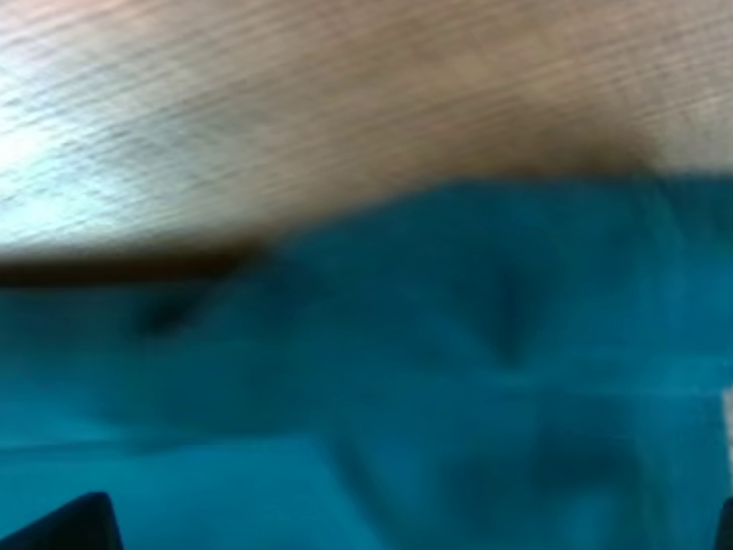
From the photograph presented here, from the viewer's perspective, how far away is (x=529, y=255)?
0.397 feet

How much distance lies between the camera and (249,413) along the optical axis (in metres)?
0.143

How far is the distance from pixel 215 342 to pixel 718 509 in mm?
115

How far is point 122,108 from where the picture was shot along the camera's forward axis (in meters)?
0.128

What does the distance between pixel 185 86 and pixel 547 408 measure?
3.75 inches

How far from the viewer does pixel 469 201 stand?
0.399ft

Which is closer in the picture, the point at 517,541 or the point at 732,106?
the point at 732,106

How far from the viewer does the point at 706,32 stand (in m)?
0.107

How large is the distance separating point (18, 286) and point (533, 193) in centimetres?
10.8

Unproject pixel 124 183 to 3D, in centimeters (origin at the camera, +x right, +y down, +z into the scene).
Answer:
(-4.7, -1.8, 13.2)

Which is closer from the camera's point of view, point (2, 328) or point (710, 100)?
point (710, 100)

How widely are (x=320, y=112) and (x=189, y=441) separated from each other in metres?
0.079

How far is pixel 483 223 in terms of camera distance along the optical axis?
0.399ft

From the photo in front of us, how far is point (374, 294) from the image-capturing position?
0.130 m

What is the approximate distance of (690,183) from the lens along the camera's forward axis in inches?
4.52

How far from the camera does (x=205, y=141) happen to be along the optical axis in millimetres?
127

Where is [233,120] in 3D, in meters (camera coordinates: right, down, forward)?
(-0.025, -0.029, 0.125)

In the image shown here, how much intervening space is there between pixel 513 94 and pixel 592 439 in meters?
0.073

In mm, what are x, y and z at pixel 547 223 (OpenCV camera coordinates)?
(34, -10, 119)

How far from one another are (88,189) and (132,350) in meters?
0.034

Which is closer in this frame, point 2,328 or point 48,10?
point 48,10
